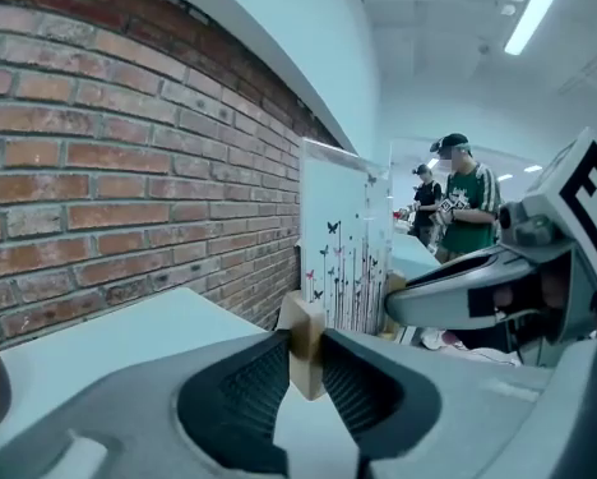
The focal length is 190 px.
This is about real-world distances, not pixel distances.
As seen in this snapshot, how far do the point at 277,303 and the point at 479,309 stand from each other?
41.29 inches

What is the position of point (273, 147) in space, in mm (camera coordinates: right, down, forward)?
(-104, -375, 739)

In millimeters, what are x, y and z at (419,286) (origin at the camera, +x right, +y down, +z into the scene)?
(83, 33, 117)

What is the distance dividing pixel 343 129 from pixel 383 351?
4.098ft

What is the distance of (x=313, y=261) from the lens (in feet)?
0.361

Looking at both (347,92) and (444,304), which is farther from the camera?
(347,92)

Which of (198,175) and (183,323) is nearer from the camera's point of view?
(183,323)

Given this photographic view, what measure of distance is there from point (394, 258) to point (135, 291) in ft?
3.425

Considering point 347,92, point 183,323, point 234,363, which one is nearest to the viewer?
point 234,363

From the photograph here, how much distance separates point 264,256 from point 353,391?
0.796 metres

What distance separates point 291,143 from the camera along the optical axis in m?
0.845

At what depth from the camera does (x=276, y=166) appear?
785 millimetres

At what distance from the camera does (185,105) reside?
38.6 centimetres

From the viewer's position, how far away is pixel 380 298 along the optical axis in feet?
0.438

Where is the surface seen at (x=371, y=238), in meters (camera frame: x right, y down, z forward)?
(0.051, -0.001, 0.129)

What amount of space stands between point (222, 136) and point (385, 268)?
22.90 inches

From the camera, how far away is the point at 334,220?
115 millimetres

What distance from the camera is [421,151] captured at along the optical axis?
261.5cm

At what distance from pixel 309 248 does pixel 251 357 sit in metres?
0.063

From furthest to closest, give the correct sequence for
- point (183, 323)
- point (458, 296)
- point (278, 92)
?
point (278, 92) > point (183, 323) > point (458, 296)

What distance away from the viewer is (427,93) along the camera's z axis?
196.7 cm

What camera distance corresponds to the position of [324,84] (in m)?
0.721

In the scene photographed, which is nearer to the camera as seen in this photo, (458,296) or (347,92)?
(458,296)
